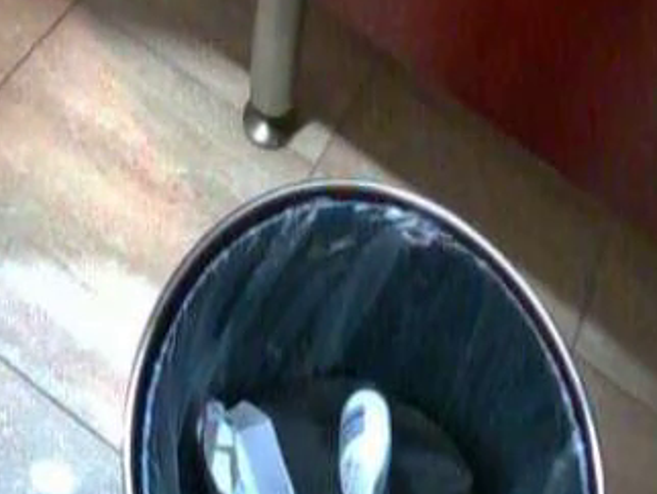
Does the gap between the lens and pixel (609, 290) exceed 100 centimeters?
No
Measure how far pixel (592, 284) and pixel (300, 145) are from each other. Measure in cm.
Around 34.8 centimeters
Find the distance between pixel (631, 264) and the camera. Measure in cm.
Around 76.1 centimeters
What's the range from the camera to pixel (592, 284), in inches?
Around 29.3 inches
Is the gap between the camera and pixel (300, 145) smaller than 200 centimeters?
Yes
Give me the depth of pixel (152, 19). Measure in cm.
Around 77.3 centimeters
